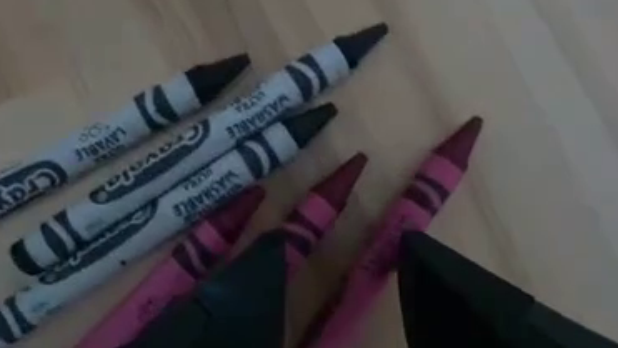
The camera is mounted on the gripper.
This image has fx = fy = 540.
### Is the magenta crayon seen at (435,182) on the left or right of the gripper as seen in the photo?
right

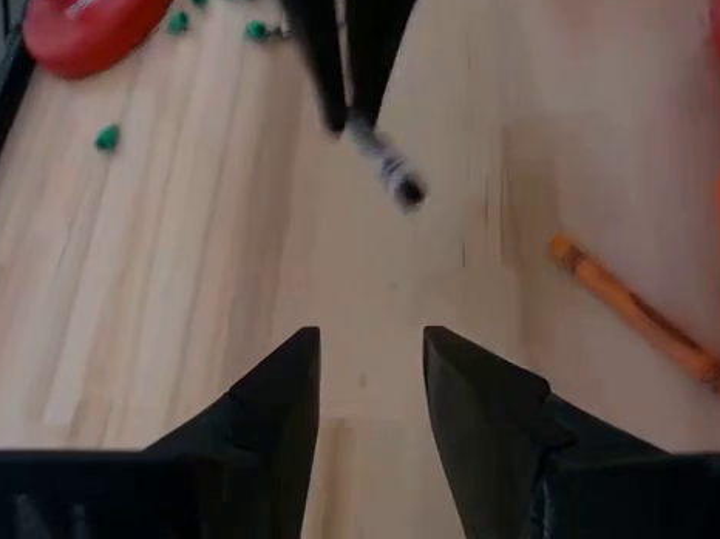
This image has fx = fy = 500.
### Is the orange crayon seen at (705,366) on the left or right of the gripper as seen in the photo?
right

